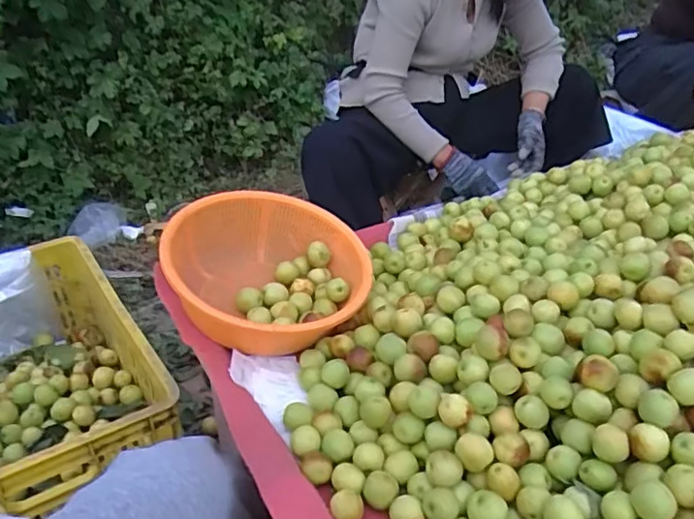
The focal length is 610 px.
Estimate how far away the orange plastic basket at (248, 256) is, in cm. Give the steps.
Endpoints: (161, 270), (373, 270)
Actual span ~ 28.3 cm
Span in the image = 373 - 161 = 212 px
Distance from the camera = focal length * actual span / span in the image = 610 * 28.3 / 212 = 81.4 cm
